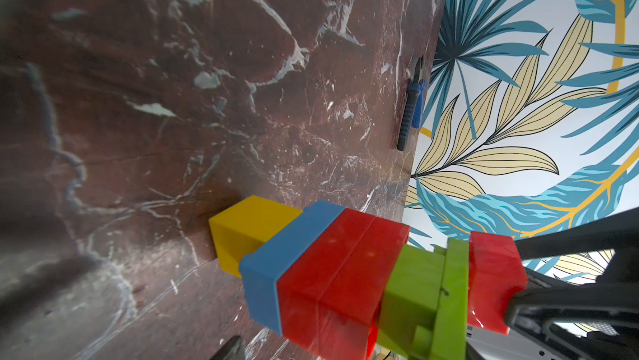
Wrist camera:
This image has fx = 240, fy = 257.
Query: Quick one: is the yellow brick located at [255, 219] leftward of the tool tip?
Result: Yep.
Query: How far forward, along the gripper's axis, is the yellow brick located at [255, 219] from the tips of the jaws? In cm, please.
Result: 5.1
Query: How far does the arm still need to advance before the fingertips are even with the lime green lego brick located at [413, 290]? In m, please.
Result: 0.006
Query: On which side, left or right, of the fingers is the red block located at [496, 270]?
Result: right
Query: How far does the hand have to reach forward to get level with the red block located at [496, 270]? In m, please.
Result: 0.019
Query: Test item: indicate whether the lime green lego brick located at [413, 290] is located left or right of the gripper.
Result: right
